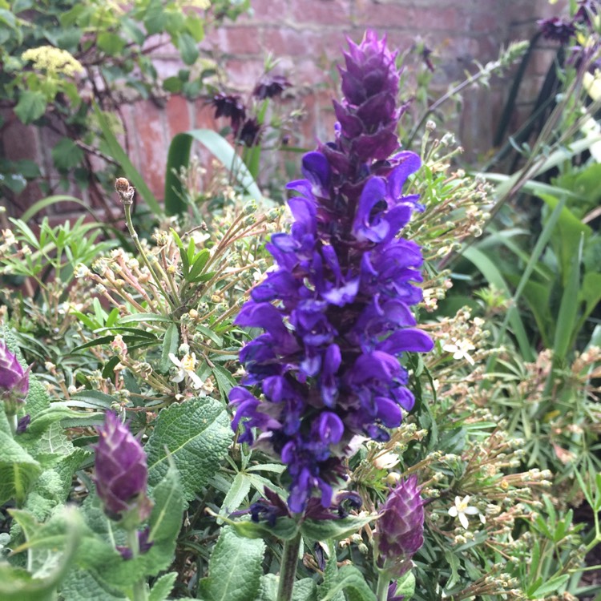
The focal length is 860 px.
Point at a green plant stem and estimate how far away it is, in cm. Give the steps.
Location: (143, 255)
Edge pixels: (123, 203), (171, 308)
Size in pixels = √((171 − 123)² + (308 − 203)²) = 115 px
True size ≈ 3.7 cm
Depth = focal length × true size / size in pixels = 860 × 3.7 / 115 = 27.7 cm
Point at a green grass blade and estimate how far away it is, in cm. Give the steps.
Location: (503, 286)
Edge pixels: (473, 246), (533, 360)
Size in pixels = √((533 − 473)² + (360 − 246)²) = 129 px
True size ≈ 7.5 cm
Depth = focal length × true size / size in pixels = 860 × 7.5 / 129 = 50.0 cm
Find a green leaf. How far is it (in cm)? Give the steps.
Location: (189, 442)
Edge pixels: (152, 485), (215, 400)
Size in pixels = √((215 − 152)² + (485 − 400)²) = 106 px
True size ≈ 3.1 cm
Depth = focal length × true size / size in pixels = 860 × 3.1 / 106 = 25.2 cm
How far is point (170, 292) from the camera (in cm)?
29.7
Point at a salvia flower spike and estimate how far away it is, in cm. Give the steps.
Location: (337, 292)
Edge pixels: (297, 509), (381, 40)
Size in pixels = √((381 − 297)² + (509 − 40)²) = 476 px
True size ≈ 11.9 cm
Depth = focal length × true size / size in pixels = 860 × 11.9 / 476 = 21.5 cm
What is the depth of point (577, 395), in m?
0.475
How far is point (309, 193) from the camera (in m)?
0.222
